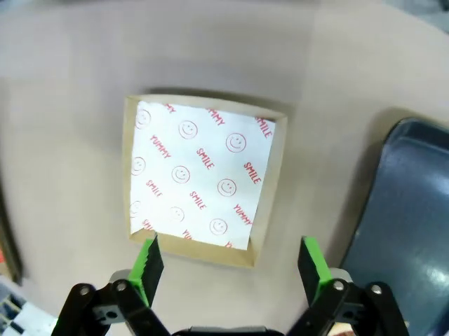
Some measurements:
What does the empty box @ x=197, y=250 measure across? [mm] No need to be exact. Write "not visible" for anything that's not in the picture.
141

